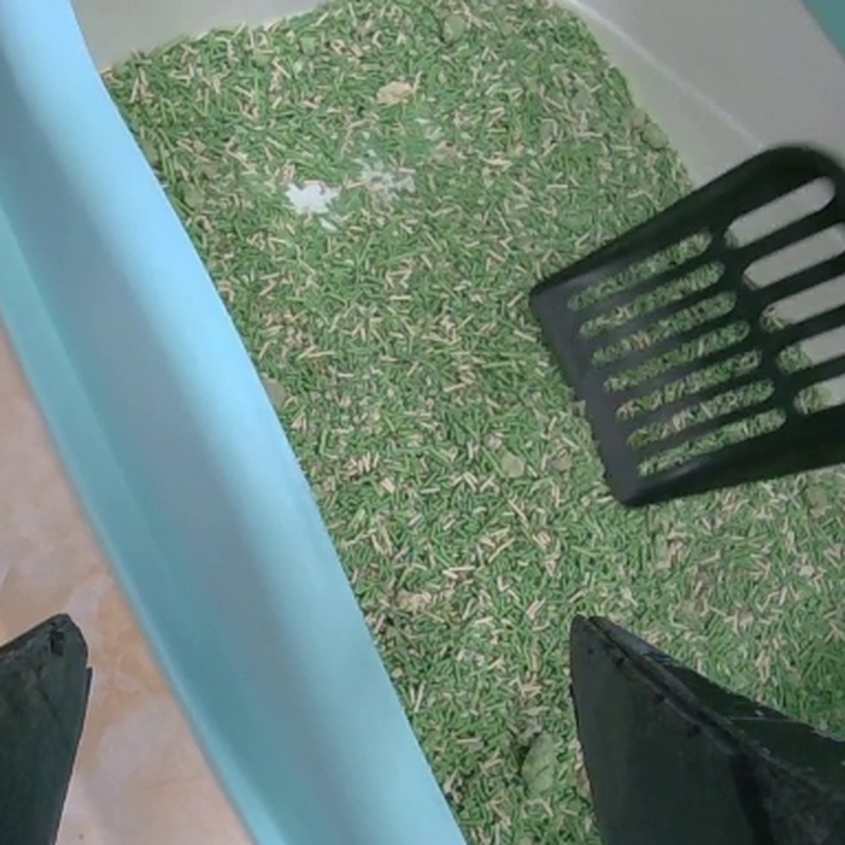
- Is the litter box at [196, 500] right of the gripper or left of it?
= left
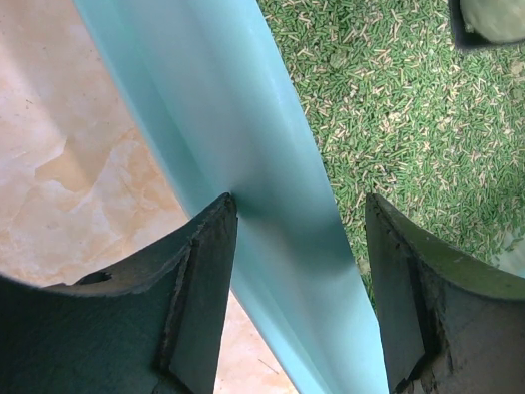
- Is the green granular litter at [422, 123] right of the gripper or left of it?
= right
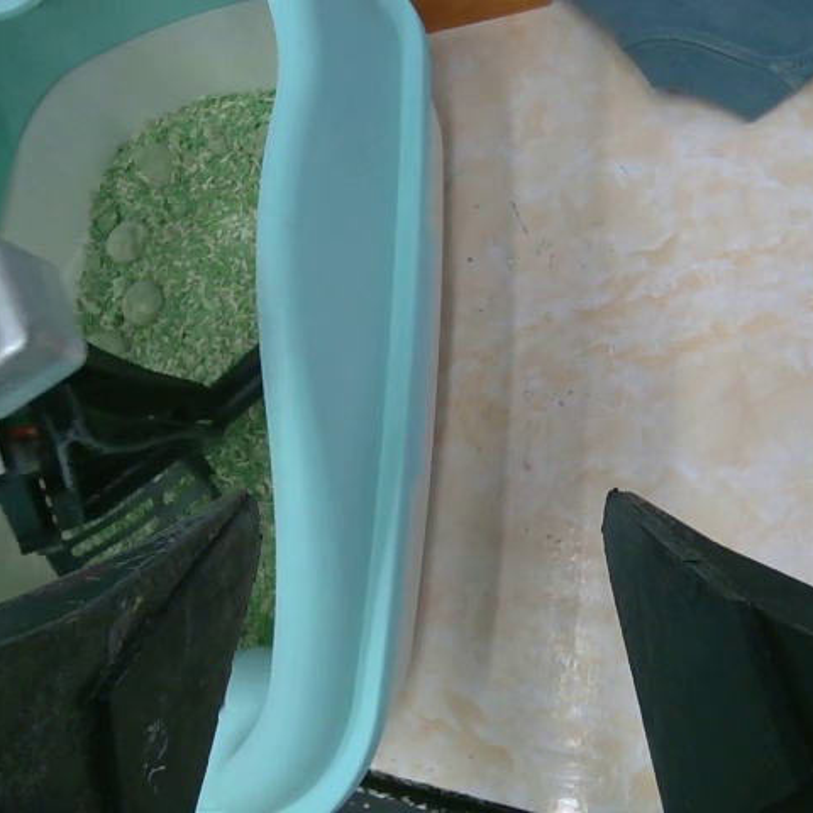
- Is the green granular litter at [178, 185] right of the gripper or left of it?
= left
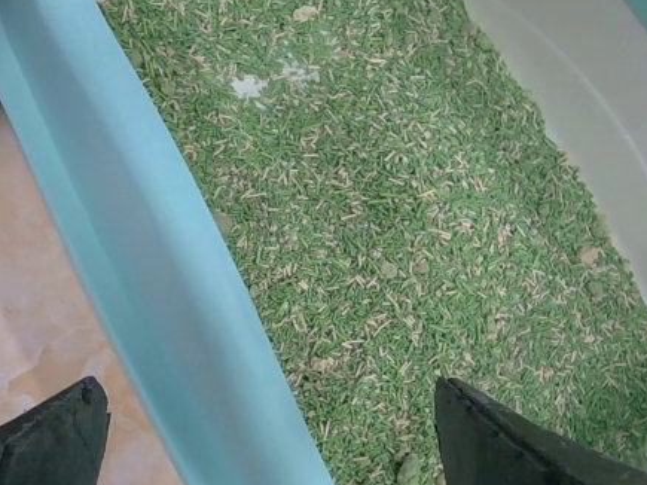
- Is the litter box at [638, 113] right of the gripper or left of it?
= right
